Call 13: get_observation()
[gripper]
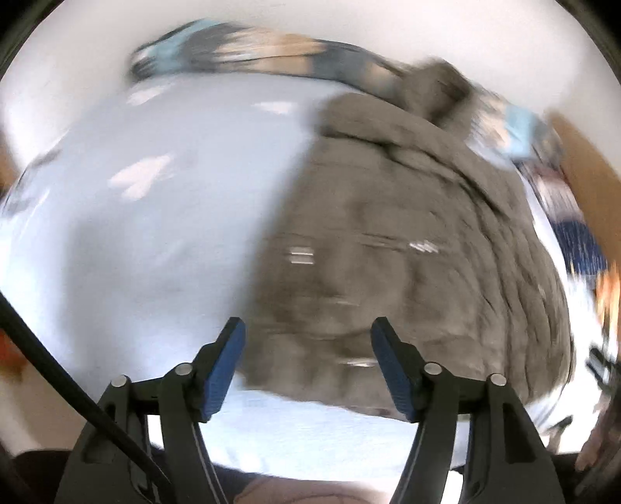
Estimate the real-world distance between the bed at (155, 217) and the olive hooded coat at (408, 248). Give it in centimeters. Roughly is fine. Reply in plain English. I'd say 28 centimeters.
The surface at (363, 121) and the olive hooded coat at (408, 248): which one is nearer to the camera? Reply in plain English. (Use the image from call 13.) The olive hooded coat at (408, 248) is closest.
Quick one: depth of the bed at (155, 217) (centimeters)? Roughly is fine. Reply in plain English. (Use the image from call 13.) It's 24 centimeters away.
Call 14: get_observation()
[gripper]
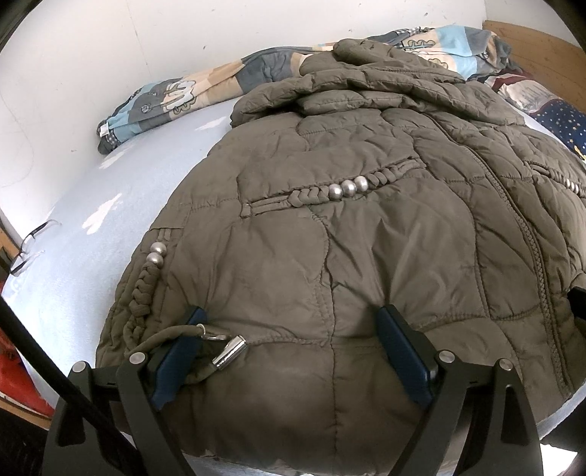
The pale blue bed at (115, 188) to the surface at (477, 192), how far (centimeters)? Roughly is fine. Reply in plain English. It comes to 51 centimeters.
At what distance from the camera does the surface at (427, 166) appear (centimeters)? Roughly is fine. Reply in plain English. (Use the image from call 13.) Roughly 29 centimeters.
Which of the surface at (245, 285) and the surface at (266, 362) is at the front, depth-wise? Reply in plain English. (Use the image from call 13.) It's the surface at (266, 362).
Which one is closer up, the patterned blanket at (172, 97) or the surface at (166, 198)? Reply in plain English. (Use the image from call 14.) The surface at (166, 198) is nearer the lens.
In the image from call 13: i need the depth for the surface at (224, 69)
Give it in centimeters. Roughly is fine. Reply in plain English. The surface at (224, 69) sits about 55 centimeters away.
